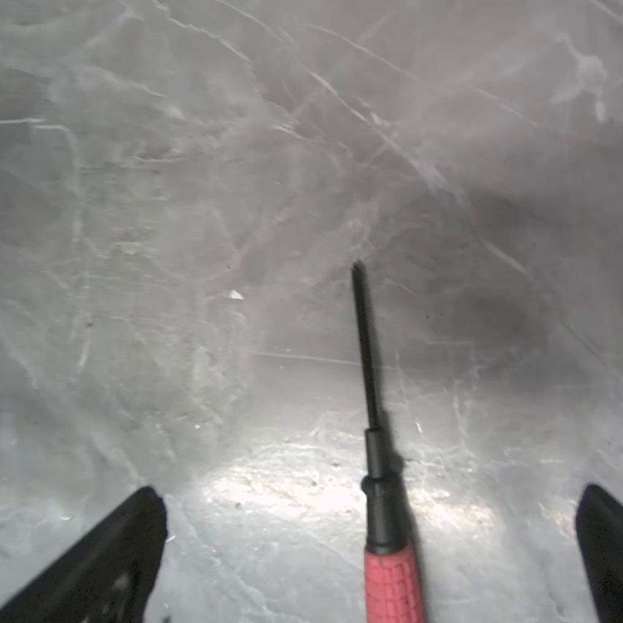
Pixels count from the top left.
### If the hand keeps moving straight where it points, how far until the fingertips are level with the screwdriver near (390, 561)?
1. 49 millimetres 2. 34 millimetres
2.

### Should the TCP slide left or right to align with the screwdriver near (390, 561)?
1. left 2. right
2.

